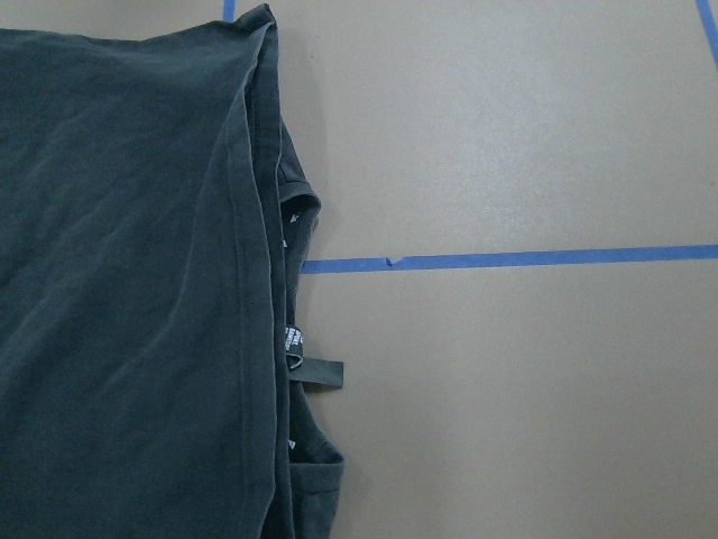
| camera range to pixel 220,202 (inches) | 14.2 |
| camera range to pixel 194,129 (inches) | 15.8 |
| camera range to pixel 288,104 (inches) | 16.5 |
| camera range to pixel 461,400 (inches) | 12.9 |
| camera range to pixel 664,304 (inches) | 13.4 |
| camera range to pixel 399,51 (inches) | 16.8 |
